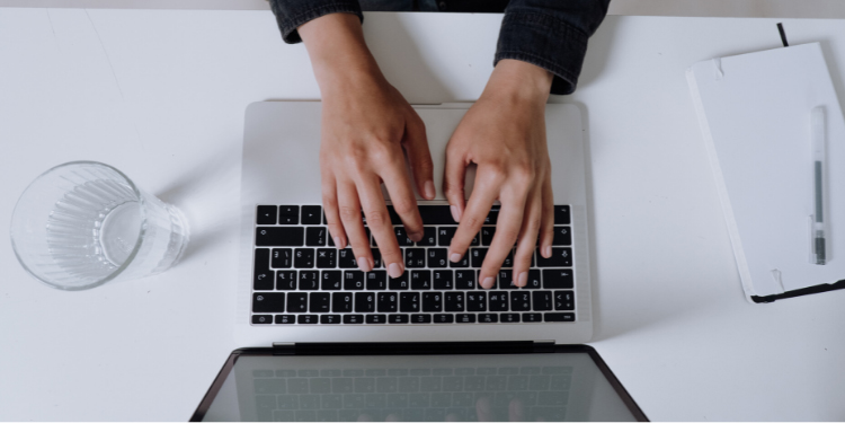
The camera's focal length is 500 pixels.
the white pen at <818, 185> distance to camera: 43.9 centimeters
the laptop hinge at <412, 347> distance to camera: 41.1 centimeters
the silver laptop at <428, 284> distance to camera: 42.2 centimeters
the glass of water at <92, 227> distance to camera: 43.0 centimeters
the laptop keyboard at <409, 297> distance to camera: 42.1 centimeters
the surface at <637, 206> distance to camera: 45.4 centimeters
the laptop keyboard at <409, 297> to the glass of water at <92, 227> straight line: 27.8 centimeters
